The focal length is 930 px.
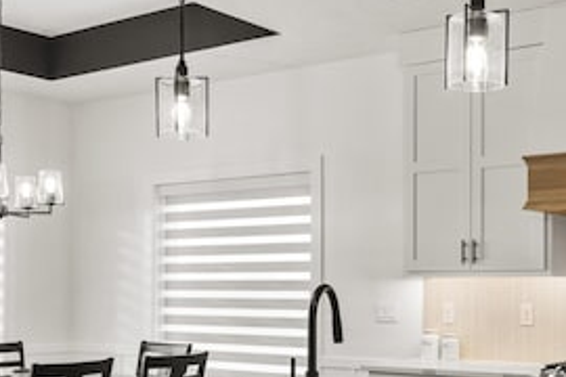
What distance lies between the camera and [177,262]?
673cm

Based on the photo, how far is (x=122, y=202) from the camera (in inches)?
276

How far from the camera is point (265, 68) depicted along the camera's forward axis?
6.04 metres

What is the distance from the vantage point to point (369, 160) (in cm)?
553

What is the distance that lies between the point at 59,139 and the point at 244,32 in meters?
2.41

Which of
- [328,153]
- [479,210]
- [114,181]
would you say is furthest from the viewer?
[114,181]

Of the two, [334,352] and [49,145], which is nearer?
[334,352]

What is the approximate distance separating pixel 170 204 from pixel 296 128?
4.35 ft

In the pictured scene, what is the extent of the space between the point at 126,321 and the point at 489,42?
4.95m

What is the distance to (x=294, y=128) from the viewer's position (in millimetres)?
5967

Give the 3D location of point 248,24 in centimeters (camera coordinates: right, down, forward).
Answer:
(-18, -91, 541)

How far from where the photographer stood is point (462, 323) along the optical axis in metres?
5.10

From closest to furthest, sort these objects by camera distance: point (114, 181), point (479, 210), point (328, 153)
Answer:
point (479, 210), point (328, 153), point (114, 181)

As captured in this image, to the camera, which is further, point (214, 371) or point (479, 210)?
point (214, 371)

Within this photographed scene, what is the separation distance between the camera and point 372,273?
5.45 metres

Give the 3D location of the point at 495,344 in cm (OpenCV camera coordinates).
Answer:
(116, 85, 496)

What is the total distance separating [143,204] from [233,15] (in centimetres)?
226

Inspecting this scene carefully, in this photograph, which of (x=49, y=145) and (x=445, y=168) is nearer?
(x=445, y=168)

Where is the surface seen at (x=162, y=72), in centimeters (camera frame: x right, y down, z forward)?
(-75, -72, 614)

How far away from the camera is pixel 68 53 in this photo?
6543 millimetres

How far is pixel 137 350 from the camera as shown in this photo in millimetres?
6818

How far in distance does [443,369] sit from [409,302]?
2.69 ft

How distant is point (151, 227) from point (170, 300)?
54 centimetres
